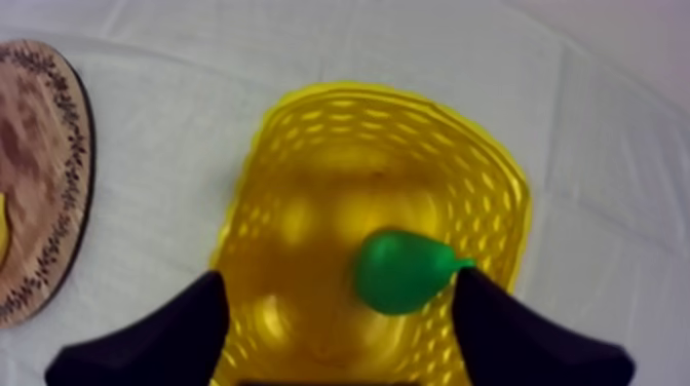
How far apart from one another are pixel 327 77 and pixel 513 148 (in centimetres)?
17.9

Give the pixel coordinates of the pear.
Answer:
(403,271)

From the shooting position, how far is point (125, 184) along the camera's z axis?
0.30m

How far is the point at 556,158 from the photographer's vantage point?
1.144ft

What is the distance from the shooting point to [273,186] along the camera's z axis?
281 millimetres

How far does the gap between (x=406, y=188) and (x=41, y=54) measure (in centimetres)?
37.7

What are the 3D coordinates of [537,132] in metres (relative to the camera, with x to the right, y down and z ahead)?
(0.172, -0.058, 0.349)

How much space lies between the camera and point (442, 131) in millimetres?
256

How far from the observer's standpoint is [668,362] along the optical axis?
1.126 ft

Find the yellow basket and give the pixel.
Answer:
(307, 112)

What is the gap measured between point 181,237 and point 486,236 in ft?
0.77

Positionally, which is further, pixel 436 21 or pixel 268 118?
pixel 436 21

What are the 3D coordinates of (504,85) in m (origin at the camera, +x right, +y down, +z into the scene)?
(0.141, -0.103, 0.350)

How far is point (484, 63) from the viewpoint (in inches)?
13.79

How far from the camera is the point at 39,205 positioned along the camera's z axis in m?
0.28

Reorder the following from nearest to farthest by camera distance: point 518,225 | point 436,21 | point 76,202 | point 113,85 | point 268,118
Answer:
point 268,118
point 518,225
point 76,202
point 113,85
point 436,21

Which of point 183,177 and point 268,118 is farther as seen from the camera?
point 183,177

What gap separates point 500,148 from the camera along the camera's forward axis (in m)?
0.23

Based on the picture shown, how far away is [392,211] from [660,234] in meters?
0.32
